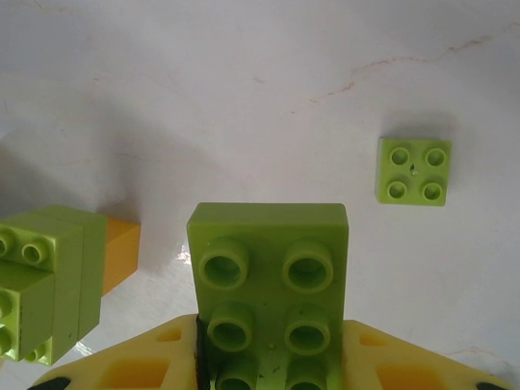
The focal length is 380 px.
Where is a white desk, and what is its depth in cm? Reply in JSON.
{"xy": [249, 67], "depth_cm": 20.2}
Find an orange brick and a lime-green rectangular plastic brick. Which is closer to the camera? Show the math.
Orange brick: pixel (119, 250), depth ~ 21.7 cm
Lime-green rectangular plastic brick: pixel (269, 260), depth ~ 7.8 cm
Comparison: 7.8 < 21.7
Closer to the camera: lime-green rectangular plastic brick
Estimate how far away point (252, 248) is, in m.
0.078
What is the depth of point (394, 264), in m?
0.212
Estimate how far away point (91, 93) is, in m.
0.221
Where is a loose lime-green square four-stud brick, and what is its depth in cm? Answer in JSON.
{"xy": [414, 170], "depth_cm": 18.0}
